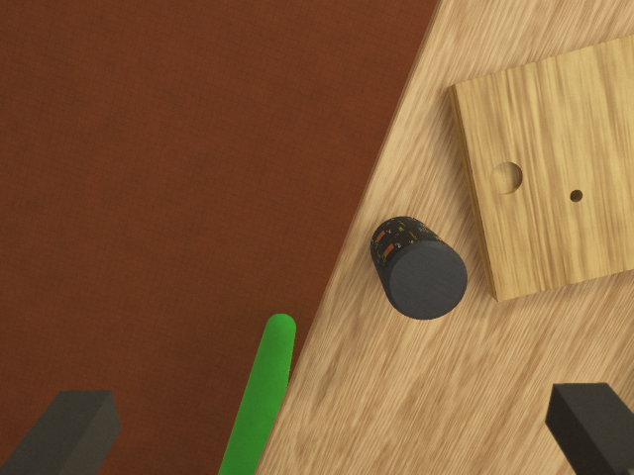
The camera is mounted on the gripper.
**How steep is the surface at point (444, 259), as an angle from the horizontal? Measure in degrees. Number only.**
0

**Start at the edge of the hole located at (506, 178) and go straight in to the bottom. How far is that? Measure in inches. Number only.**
0.3

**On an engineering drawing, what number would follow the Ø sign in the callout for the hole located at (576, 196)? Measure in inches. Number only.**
0.5

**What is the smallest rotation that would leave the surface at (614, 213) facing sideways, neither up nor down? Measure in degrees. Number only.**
90

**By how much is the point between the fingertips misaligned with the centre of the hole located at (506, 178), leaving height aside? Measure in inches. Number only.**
6.8

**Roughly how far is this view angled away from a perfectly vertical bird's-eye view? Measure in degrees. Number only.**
12

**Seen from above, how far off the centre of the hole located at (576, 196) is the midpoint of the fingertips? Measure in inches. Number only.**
9.4

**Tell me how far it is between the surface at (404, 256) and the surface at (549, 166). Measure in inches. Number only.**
7.5

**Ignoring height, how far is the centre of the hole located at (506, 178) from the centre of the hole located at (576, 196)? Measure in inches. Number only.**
2.8

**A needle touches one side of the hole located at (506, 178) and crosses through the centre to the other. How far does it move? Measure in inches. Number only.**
1.2

